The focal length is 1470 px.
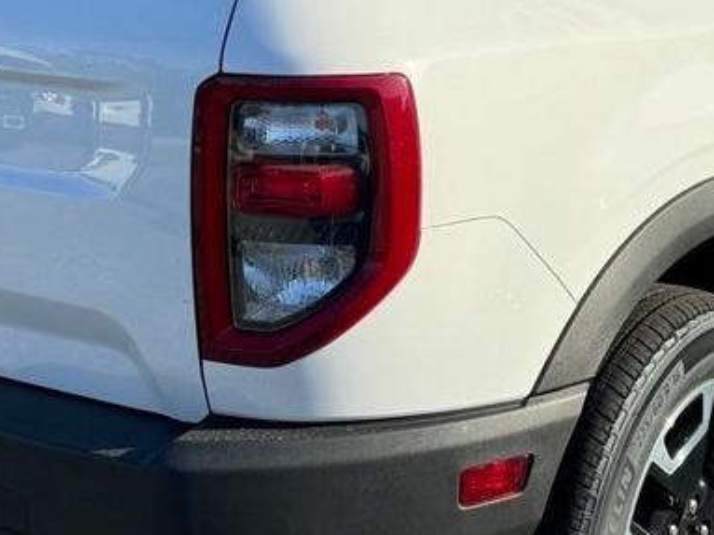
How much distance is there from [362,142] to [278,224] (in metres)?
0.15

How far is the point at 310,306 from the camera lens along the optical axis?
1942mm

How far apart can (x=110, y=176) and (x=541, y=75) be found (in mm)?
617

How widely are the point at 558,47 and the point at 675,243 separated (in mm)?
403

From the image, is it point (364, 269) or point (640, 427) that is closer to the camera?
point (364, 269)

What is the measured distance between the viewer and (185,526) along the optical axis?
1984mm

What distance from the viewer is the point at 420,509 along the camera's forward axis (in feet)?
6.68

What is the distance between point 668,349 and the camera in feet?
7.52

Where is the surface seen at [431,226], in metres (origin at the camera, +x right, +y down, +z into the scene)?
(0.10, -0.05, 1.94)

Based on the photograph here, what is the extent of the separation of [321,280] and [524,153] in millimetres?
345

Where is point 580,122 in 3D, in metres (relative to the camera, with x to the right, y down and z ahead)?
(0.33, -0.21, 2.12)

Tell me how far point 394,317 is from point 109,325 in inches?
16.2

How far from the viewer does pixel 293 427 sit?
1984 millimetres

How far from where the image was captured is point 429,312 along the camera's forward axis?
6.45 feet

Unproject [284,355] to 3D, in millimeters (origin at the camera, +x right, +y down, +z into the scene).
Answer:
(-95, 114, 1948)

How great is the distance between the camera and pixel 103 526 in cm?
205

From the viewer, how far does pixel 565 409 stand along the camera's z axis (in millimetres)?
2150

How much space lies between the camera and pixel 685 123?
2307mm

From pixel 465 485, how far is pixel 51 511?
1.89 feet
